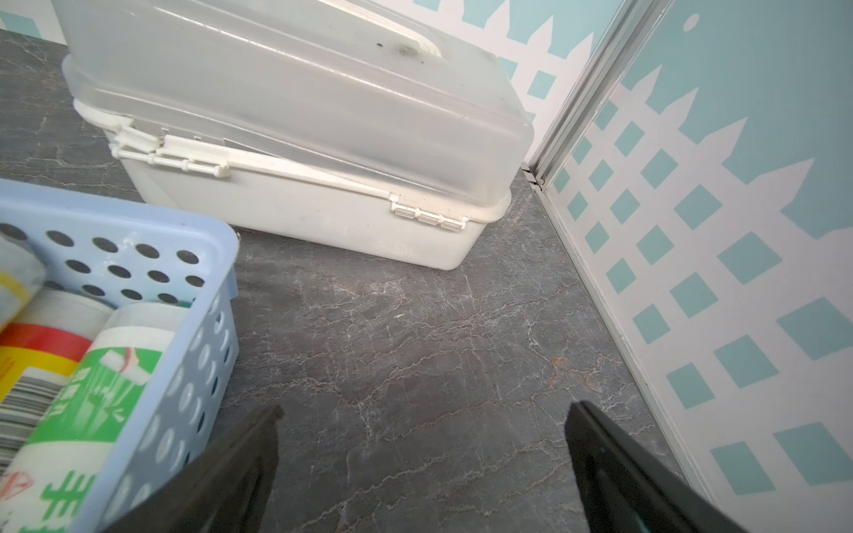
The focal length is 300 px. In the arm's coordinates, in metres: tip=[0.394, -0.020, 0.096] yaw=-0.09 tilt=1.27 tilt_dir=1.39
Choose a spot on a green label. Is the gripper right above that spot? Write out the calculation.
Green label: pixel (90, 411)
Going straight down, the gripper lands at: (376, 487)
Error right in the picture ≈ -0.110 m
Error up in the picture ≈ 0.006 m
Picture right, in the arm's axes = (cos(yaw), sin(yaw)) = (cos(-0.09), sin(-0.09)) = (0.996, -0.090)
Picture up, in the arm's axes = (-sin(yaw), cos(yaw)) = (0.090, 0.996)
Move = error right × picture right + error up × picture up = -0.110 × (0.996, -0.090) + 0.006 × (0.090, 0.996) = (-0.109, 0.016) m
New position = tip + move = (0.394, -0.020) + (-0.109, 0.016) = (0.285, -0.004) m
Distance to move = √((-0.109)² + 0.016²) = 0.110 m
Lined up (within 0.02 m)? 0.110 ≥ 0.02, so no
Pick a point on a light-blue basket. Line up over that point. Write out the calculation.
Light-blue basket: pixel (78, 228)
Going straight down, the gripper lands at: (376, 487)
Error right in the picture ≈ -0.139 m
Error up in the picture ≈ 0.059 m
Picture right, in the arm's axes = (cos(yaw), sin(yaw)) = (cos(-0.09), sin(-0.09)) = (0.996, -0.090)
Picture up, in the arm's axes = (-sin(yaw), cos(yaw)) = (0.090, 0.996)
Move = error right × picture right + error up × picture up = -0.139 × (0.996, -0.090) + 0.059 × (0.090, 0.996) = (-0.133, 0.071) m
New position = tip + move = (0.394, -0.020) + (-0.133, 0.071) = (0.261, 0.051) m
Distance to move = √((-0.133)² + 0.071²) = 0.151 m
Lined up before the move (within 0.02 m)? 0.151 ≥ 0.02, so no
